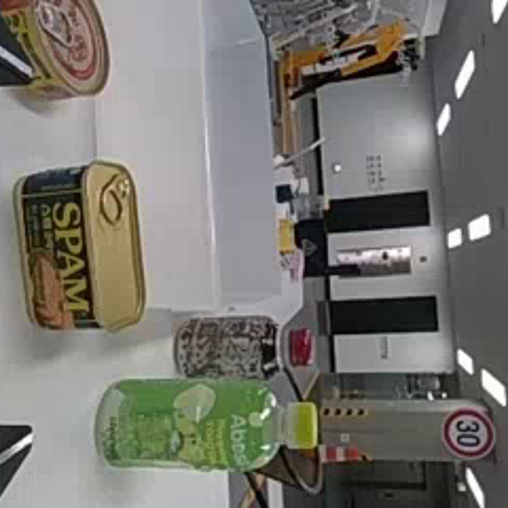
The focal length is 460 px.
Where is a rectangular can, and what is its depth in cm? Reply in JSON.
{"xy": [75, 204], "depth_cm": 26.1}
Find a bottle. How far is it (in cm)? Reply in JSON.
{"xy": [187, 424], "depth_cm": 31.6}
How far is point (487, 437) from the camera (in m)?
4.255
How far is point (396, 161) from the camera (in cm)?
817.1
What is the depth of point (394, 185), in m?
8.200
